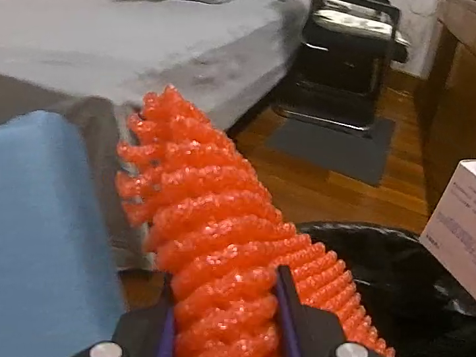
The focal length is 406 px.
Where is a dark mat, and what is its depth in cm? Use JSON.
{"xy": [333, 141], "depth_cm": 174.3}
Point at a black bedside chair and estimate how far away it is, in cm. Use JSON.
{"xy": [352, 39], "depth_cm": 161.3}
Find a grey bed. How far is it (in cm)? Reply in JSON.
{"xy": [69, 46], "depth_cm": 93.4}
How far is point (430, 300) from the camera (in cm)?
34.5
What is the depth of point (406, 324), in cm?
36.3
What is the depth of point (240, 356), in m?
0.085
